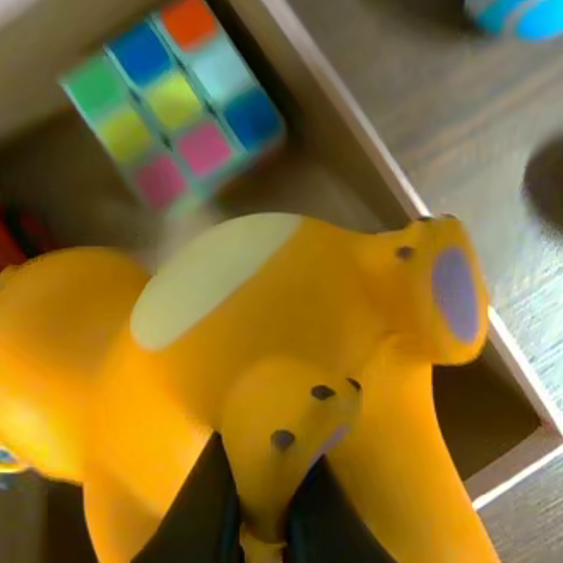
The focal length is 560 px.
Report the vector from the camera to the yellow toy as three numbers in centimeters, with axes x right, y down, z forward.
(0.1, 1.4, 8.7)
